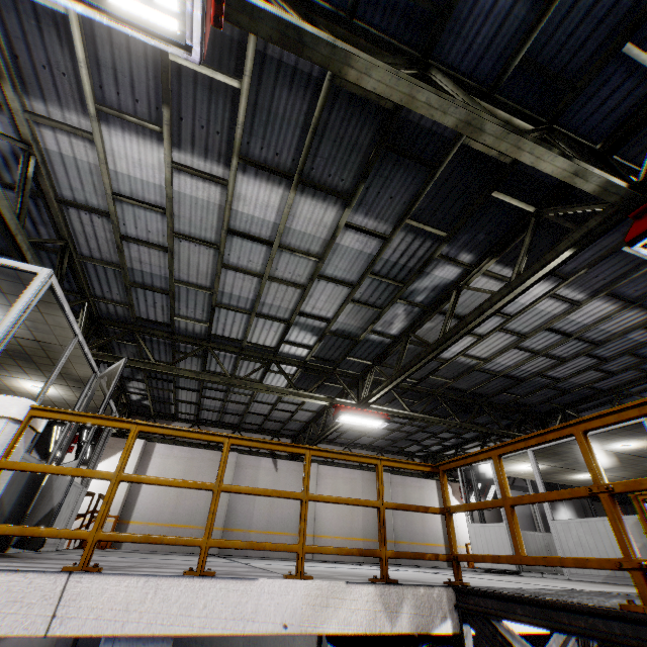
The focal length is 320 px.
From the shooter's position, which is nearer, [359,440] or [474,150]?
[474,150]

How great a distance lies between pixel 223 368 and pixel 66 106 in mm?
6220

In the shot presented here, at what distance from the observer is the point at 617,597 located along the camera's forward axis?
3324 mm

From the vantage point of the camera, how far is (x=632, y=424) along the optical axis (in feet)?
23.6

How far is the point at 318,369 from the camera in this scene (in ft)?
32.5

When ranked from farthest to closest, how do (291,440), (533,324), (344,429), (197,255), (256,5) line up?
(291,440), (344,429), (533,324), (197,255), (256,5)

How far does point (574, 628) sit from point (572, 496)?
3.13ft

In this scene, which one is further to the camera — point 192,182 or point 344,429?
point 344,429

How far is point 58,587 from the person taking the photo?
2688 mm

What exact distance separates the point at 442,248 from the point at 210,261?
14.9ft

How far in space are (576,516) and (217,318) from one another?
80.4 feet

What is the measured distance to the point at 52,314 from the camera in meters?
4.81

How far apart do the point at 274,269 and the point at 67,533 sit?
5.02m

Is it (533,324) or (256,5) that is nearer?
(256,5)

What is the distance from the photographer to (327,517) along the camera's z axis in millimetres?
14859

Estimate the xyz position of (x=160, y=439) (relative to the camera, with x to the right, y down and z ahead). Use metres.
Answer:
(-7.14, 5.06, 14.14)

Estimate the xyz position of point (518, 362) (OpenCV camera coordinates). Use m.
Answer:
(5.61, 1.12, 9.32)

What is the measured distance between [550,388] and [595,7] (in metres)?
9.95

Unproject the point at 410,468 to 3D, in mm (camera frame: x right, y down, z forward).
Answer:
(1194, 1981, 4418)

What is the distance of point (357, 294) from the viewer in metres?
7.25

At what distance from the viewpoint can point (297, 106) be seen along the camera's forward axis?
4.25 m

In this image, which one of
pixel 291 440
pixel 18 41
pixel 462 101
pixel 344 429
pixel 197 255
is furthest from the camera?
pixel 291 440

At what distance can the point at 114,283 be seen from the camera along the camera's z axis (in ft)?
24.1
